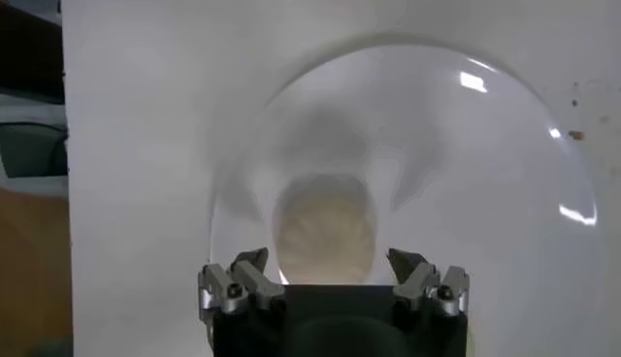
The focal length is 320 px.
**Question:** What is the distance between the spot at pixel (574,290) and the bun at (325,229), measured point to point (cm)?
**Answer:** 22.2 centimetres

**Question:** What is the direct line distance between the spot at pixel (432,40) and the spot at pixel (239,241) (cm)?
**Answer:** 23.5 centimetres

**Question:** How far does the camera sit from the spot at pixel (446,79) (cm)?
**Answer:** 25.1 centimetres

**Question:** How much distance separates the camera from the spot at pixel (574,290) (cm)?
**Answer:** 27.1 centimetres

